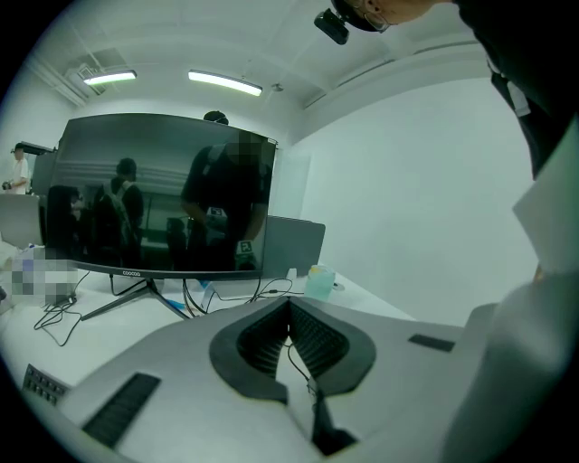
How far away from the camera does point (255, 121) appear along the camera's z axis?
7.391 ft

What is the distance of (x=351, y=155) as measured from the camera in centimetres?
141.3

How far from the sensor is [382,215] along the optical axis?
110.7cm

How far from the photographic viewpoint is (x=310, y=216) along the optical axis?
2.00 metres

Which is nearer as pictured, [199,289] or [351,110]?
[199,289]

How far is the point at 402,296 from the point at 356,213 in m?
0.89

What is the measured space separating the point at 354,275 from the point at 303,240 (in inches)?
42.59

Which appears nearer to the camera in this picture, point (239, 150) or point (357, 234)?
point (239, 150)

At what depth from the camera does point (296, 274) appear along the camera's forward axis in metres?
0.55

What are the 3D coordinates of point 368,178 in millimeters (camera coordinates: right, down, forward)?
(808, -534, 1234)

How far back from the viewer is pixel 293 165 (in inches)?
99.44

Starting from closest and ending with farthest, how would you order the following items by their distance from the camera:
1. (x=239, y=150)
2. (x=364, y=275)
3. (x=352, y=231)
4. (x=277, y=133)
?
1. (x=239, y=150)
2. (x=364, y=275)
3. (x=352, y=231)
4. (x=277, y=133)

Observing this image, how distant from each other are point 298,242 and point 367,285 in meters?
1.08

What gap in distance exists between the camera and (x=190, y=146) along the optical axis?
0.734ft

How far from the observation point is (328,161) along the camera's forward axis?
1733 millimetres

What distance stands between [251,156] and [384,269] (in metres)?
1.31

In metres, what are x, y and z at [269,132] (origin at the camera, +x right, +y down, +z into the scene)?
(-0.424, -2.029, 2.440)

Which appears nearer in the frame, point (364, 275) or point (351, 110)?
point (364, 275)

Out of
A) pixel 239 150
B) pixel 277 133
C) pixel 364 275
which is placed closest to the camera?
pixel 239 150

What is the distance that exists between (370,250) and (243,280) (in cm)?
118.5

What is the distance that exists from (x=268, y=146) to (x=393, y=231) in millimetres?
1194

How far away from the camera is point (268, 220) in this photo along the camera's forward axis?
0.45m

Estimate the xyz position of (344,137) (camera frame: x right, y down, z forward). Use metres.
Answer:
(0.706, -1.206, 1.499)
